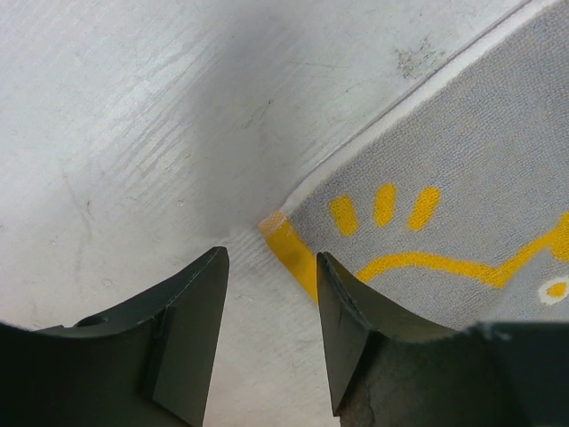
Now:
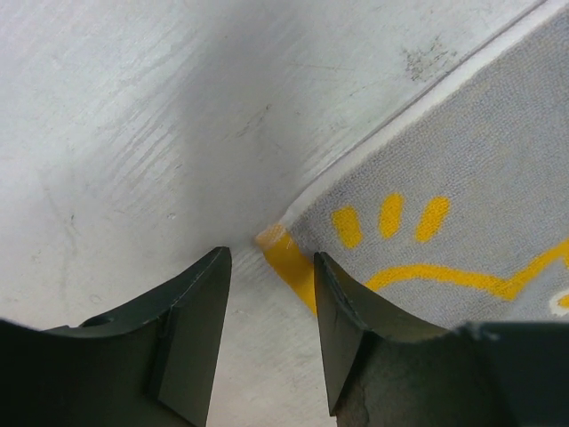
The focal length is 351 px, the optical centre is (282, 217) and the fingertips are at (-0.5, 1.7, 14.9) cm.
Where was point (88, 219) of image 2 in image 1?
[103, 205]
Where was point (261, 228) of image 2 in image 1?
[263, 216]
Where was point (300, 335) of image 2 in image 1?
[299, 321]
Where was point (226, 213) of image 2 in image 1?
[230, 200]
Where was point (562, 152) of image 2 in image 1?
[545, 146]
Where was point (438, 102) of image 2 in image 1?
[427, 98]
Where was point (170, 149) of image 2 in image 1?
[180, 140]
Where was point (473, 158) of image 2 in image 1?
[461, 151]
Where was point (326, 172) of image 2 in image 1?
[324, 163]
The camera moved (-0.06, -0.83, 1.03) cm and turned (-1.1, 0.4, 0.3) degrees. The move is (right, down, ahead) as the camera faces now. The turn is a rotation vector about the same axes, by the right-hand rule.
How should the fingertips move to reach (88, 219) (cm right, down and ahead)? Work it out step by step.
Same point in image 1: (103, 205)
Lens distortion: small
Without the rotation = (103, 205) rotated by (1.1, -0.4, -0.3) degrees = (100, 199)
Parallax in y = 199 − 219 = -20 px
Pixels from centre = 199 − 217 = -18 px
Depth = (focal length × move down − pixels from centre × move ahead) ÷ parallax = (351 × (-0.83) − (-18) × 1.03) ÷ (-20) = (-291.33 − (-18.54)) ÷ (-20) = -272.79 ÷ (-20) = 13.6 cm
Right of the camera = (x − centre x) × depth ÷ focal length = (88 − 282) × 13.6 ÷ 351 = -7.5 cm
Down from the camera = (y − centre y) × depth ÷ focal length = (219 − 217) × 13.6 ÷ 351 = 0.1 cm
Offset = (right, down, depth) − fingertips = (-7.5, 0.1, 13.6) − (-0.5, 1.7, 14.9) = (-7.0, -1.6, -1.3) cm
Between the fingers? no
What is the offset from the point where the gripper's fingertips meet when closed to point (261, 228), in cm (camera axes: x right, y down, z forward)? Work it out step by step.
Same point in image 1: (263, 216)
Lens distortion: small
Without the rotation = (263, 216) rotated by (1.1, -0.4, -0.3) degrees = (261, 209)
Parallax in y = 209 − 228 = -19 px
Pixels from centre = 209 − 217 = -8 px
Depth = (focal length × move down − pixels from centre × move ahead) ÷ parallax = (351 × (-0.83) − (-8) × 1.03) ÷ (-19) = (-291.33 − (-8.24)) ÷ (-19) = -283.09 ÷ (-19) = 14.9 cm
Right of the camera = (x − centre x) × depth ÷ focal length = (261 − 282) × 14.9 ÷ 351 = -0.9 cm
Down from the camera = (y − centre y) × depth ÷ focal length = (228 − 217) × 14.9 ÷ 351 = 0.5 cm
Offset = (right, down, depth) − fingertips = (-0.9, 0.5, 14.9) − (-0.5, 1.7, 14.9) = (-0.4, -1.2, 0.0) cm
Between the fingers? maybe
